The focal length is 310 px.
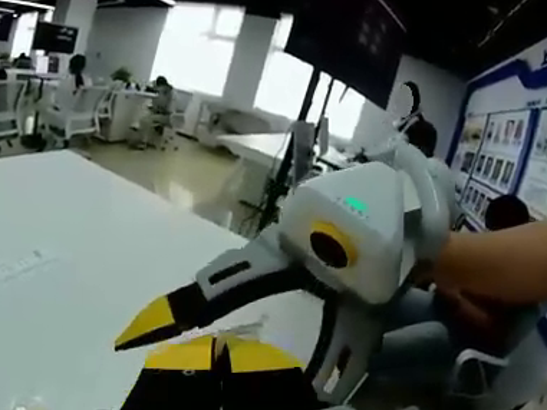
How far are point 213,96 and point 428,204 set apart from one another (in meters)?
5.378

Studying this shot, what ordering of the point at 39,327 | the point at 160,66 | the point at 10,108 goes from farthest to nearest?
1. the point at 160,66
2. the point at 10,108
3. the point at 39,327

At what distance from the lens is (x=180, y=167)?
377.0 cm

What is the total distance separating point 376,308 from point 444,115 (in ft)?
15.833

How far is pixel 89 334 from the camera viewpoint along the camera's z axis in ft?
1.219

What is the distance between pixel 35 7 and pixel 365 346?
26.519ft

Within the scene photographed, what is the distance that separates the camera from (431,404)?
0.958 meters

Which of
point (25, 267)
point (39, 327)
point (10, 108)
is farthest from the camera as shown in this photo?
point (10, 108)

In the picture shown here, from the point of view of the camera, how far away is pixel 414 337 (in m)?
1.046

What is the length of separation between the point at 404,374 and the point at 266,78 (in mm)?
4699

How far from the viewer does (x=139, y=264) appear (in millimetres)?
583

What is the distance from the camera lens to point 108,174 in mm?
950

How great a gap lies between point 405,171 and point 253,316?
0.490 m

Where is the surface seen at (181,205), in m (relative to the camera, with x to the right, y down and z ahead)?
(-0.849, 0.008, 2.733)

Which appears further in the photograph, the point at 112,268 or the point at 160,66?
the point at 160,66

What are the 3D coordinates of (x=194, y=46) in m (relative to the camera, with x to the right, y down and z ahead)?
(-1.365, -2.940, 4.939)

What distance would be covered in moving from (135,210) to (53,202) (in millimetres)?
237

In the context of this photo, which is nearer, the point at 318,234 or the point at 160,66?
the point at 318,234

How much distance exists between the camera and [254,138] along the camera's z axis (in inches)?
107.53

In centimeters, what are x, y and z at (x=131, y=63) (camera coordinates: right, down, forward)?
(-283.6, -294.6, 528.6)

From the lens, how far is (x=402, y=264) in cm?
13.8

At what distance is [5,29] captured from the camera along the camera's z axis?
179.5 cm

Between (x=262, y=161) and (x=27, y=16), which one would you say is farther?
(x=27, y=16)
